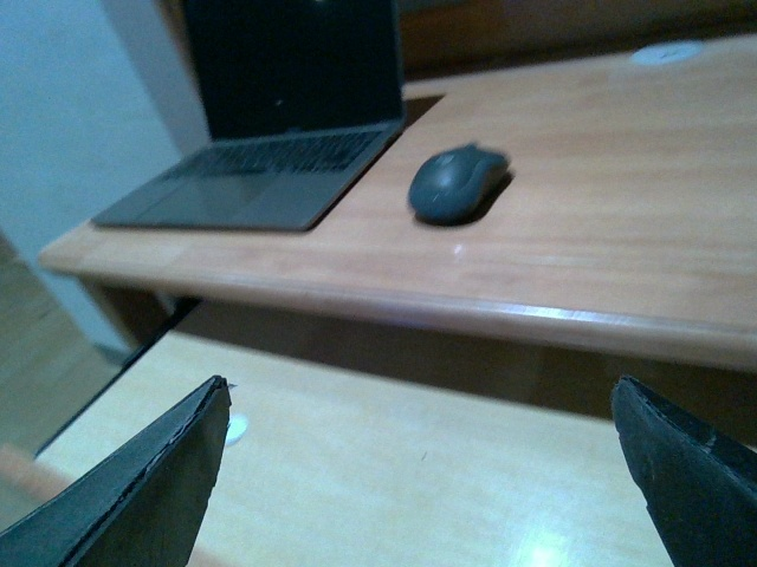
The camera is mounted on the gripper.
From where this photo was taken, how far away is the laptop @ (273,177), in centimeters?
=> approximately 44.5 centimeters
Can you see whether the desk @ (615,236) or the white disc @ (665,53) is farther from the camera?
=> the white disc
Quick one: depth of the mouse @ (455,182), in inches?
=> approximately 12.0 inches
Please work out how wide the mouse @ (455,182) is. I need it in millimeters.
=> approximately 46 millimeters
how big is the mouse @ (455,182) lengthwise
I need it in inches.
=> approximately 2.6 inches
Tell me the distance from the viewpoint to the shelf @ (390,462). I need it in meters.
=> approximately 0.276 meters
